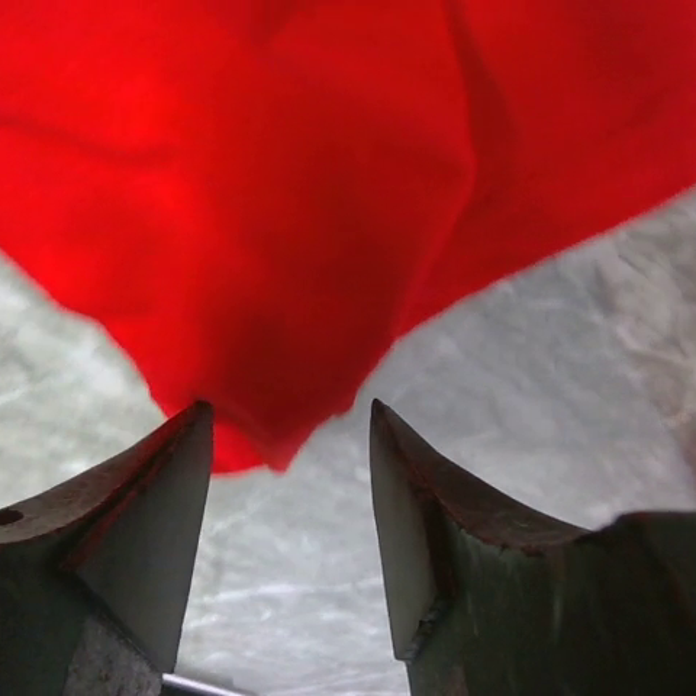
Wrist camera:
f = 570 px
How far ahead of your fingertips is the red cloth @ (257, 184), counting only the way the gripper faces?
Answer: The red cloth @ (257, 184) is 14 mm ahead.
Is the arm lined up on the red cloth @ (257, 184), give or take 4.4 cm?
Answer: No
